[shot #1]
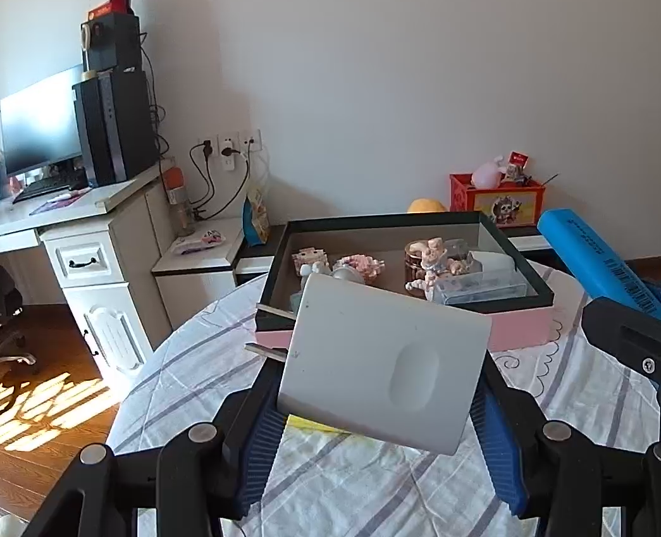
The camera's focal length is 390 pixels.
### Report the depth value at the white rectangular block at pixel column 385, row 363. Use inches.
Approximately 3.7 inches

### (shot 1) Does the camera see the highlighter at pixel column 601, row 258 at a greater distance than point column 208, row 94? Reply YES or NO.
NO

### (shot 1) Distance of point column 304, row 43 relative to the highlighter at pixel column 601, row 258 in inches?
Approximately 56.1 inches

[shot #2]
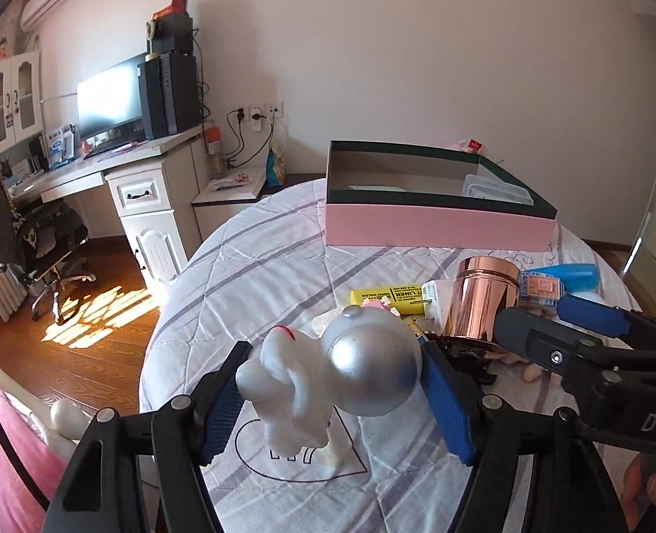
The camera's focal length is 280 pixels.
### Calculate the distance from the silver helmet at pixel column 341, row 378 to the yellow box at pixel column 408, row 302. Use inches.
Approximately 5.0 inches

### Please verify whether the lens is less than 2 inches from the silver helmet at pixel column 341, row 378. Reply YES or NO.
NO

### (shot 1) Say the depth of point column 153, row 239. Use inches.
Approximately 49.8 inches

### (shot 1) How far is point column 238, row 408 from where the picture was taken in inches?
Approximately 3.6 inches

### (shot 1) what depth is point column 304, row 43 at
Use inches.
Approximately 49.8 inches

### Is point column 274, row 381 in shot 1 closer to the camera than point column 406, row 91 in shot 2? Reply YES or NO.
YES

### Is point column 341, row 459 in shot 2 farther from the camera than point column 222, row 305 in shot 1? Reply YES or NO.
NO

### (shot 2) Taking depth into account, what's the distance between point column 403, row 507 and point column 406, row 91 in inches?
Approximately 59.8 inches

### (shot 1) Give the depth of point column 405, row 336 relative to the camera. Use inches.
Approximately 3.7 inches

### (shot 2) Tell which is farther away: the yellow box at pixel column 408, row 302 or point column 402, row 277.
Point column 402, row 277

